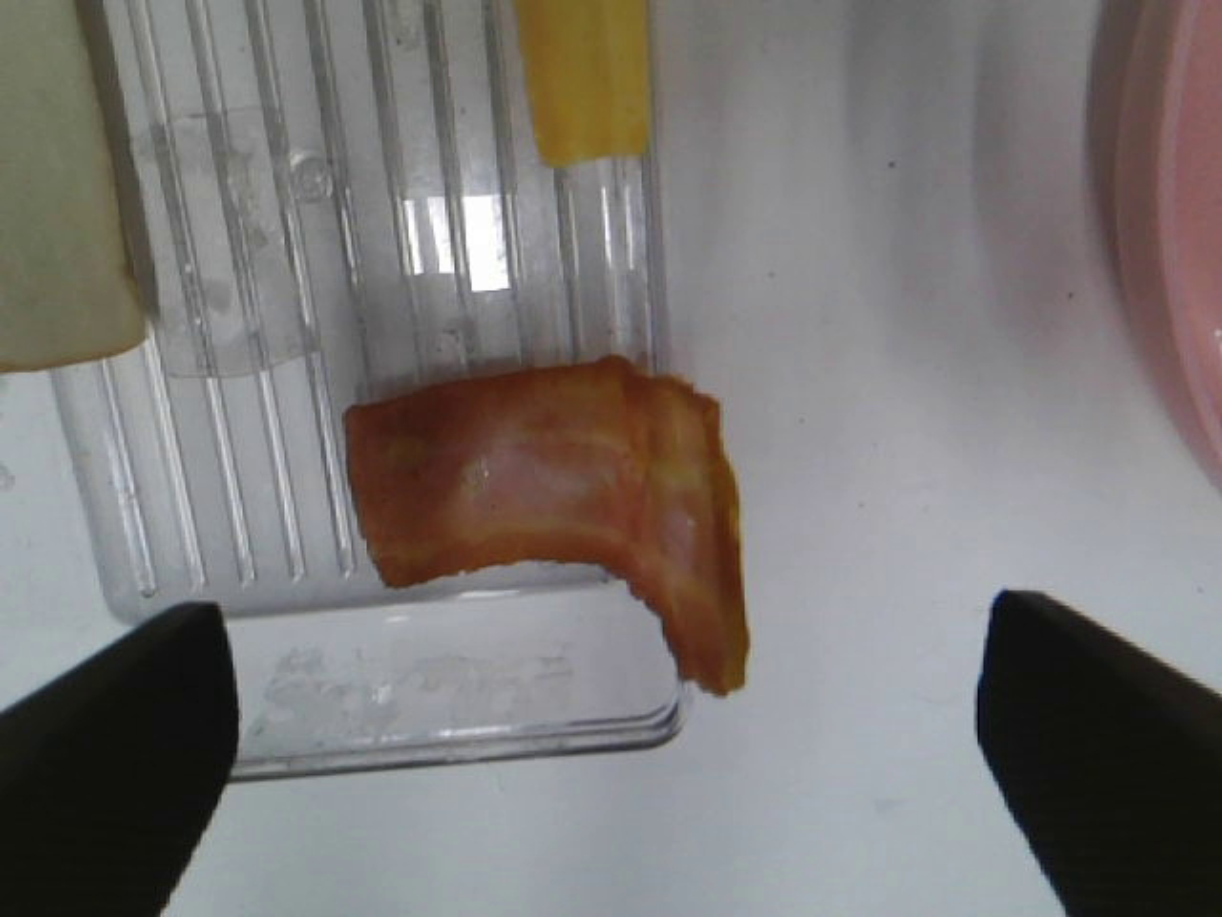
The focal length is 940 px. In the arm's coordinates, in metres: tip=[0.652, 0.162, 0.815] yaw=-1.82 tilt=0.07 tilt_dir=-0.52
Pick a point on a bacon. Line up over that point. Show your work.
Bacon: at (592, 463)
Where the gripper would land: (594, 467)
Gap right in the picture ≈ 0.000 m
Gap up in the picture ≈ 0.000 m
Picture right, in the arm's axes = (cos(yaw), sin(yaw)) = (cos(-1.82), sin(-1.82)) = (-0.247, -0.969)
Picture up, in the arm's axes = (-sin(yaw), cos(yaw)) = (0.969, -0.247)
Move = gap right × picture right + gap up × picture up = 0.000 × (-0.247, -0.969) + 0.000 × (0.969, -0.247) = (0.000, 0.000) m
Target = tip + move = (0.652, 0.162) + (0.000, 0.000) = (0.652, 0.162) m
Distance to move = √(0.000² + 0.000²) = 0.000 m
Lined up before moving (within 0.02 m)? 0.000 < 0.02, so yes
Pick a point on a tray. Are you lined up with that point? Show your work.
Tray: at (358, 234)
Where the gripper would land: (594, 467)
Gap right in the picture ≈ -0.048 m
Gap up in the picture ≈ 0.043 m
Picture right, in the arm's axes = (cos(yaw), sin(yaw)) = (cos(-1.82), sin(-1.82)) = (-0.247, -0.969)
Picture up, in the arm's axes = (-sin(yaw), cos(yaw)) = (0.969, -0.247)
Move = gap right × picture right + gap up × picture up = -0.048 × (-0.247, -0.969) + 0.043 × (0.969, -0.247) = (0.054, 0.036) m
Target = tip + move = (0.652, 0.162) + (0.054, 0.036) = (0.706, 0.198) m
Distance to move = √(0.054² + 0.036²) = 0.065 m
Lined up (within 0.02 m)? 0.065 ≥ 0.02, so no
